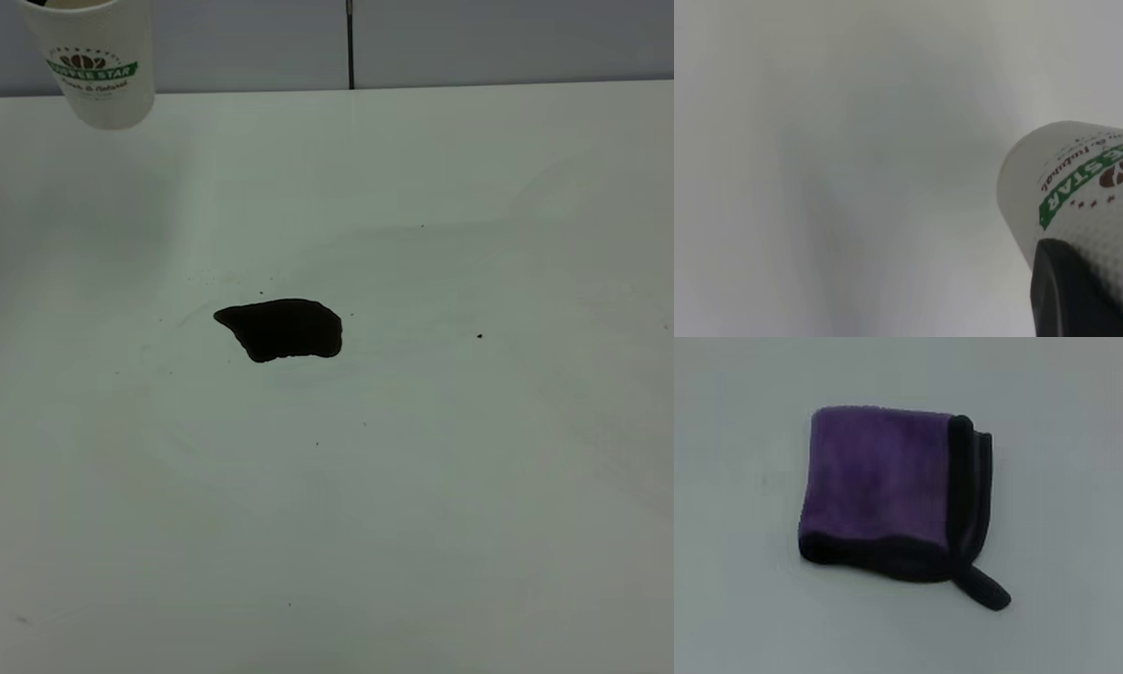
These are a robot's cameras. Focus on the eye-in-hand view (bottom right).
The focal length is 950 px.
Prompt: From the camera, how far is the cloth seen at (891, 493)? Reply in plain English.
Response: Looking through the camera, the cloth seen at (891, 493) is about 56.9 centimetres away.

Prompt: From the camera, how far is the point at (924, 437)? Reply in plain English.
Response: Looking through the camera, the point at (924, 437) is about 59.3 centimetres away.

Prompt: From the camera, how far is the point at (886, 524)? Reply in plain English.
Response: Looking through the camera, the point at (886, 524) is about 55.7 centimetres away.

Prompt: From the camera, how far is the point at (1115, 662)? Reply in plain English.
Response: Looking through the camera, the point at (1115, 662) is about 53.6 centimetres away.

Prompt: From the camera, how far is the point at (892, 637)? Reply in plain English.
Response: Looking through the camera, the point at (892, 637) is about 53.3 centimetres away.

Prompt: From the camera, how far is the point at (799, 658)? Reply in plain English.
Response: Looking through the camera, the point at (799, 658) is about 52.1 centimetres away.

